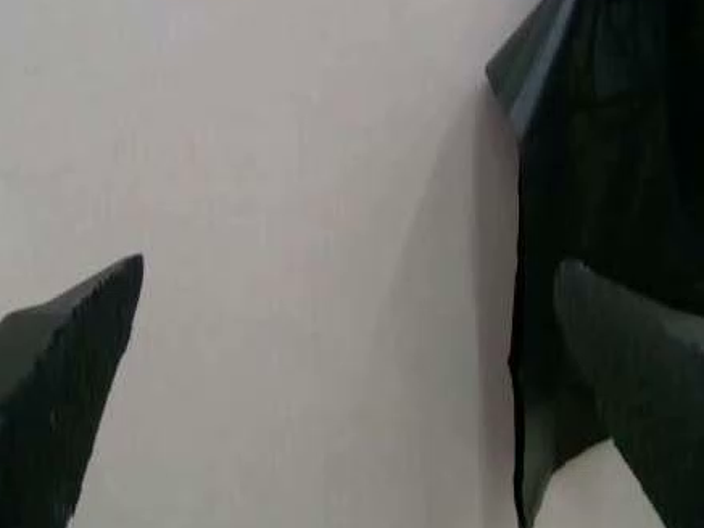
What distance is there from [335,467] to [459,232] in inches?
7.20

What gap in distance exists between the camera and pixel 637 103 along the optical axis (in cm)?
42.9

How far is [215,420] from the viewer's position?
1.359ft

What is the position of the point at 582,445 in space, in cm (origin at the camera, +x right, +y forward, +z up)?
(20.4, 47.8, -12.1)

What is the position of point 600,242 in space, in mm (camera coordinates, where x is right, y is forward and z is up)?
(201, 441, 13)

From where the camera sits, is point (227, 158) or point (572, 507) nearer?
point (227, 158)

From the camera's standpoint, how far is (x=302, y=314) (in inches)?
16.39

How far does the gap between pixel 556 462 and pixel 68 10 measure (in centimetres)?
46.8

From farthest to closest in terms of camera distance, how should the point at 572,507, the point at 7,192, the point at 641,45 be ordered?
the point at 572,507
the point at 641,45
the point at 7,192

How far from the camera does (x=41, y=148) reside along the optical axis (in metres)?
0.348

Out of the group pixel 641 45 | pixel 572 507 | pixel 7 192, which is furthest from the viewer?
pixel 572 507

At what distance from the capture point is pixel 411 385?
1.478 ft

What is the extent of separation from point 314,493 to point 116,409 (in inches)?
6.87

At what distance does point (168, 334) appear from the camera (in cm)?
39.3

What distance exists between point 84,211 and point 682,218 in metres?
0.475

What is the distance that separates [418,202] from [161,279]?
20.6 centimetres

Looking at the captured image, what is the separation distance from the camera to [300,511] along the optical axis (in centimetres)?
44.7

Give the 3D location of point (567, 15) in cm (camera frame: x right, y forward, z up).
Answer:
(14.5, 36.6, 12.6)

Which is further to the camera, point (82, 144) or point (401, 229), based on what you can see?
point (401, 229)

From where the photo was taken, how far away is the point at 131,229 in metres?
0.372

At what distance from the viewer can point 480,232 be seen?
44.2 cm

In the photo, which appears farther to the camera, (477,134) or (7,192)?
(477,134)

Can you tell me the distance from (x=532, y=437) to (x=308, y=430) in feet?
0.577
